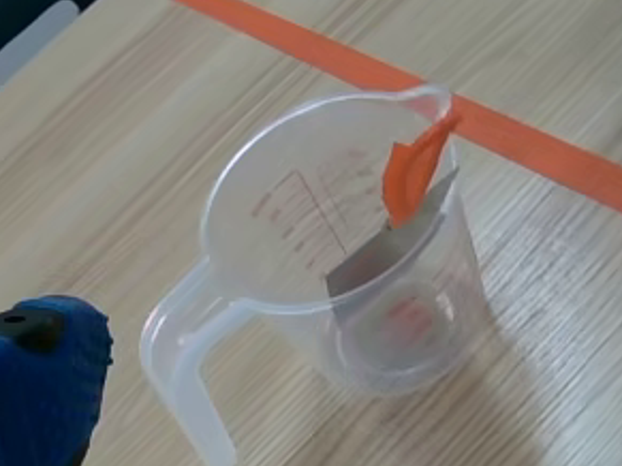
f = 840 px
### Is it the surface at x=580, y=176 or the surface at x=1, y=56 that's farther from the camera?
The surface at x=1, y=56.

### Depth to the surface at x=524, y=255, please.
34.6 cm.

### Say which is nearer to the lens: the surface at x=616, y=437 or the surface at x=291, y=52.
The surface at x=616, y=437.

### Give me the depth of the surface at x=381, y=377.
30.9 cm.

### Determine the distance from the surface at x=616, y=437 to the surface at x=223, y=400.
16.2 cm.

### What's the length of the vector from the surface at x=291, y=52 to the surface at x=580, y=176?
19.9 cm.

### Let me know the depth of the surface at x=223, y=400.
35.9 cm.

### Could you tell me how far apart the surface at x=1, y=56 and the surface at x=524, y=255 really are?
57.8 cm.

